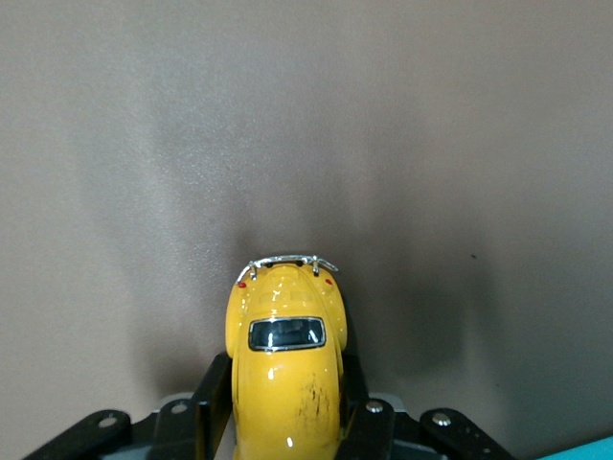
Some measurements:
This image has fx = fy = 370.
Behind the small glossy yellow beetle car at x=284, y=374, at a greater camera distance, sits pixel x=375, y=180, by 3.2 centimetres.
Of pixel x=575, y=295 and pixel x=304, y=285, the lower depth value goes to pixel x=304, y=285.
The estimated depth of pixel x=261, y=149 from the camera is 14.7 centimetres.
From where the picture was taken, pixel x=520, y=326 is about 16.1 centimetres away.
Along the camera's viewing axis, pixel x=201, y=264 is 14.8 centimetres out.
